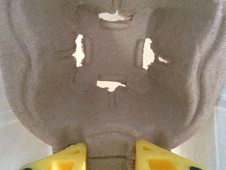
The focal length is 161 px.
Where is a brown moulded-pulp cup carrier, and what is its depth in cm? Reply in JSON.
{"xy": [112, 72], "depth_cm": 11.0}
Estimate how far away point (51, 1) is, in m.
0.08
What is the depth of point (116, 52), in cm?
10.7
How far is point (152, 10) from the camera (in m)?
0.10
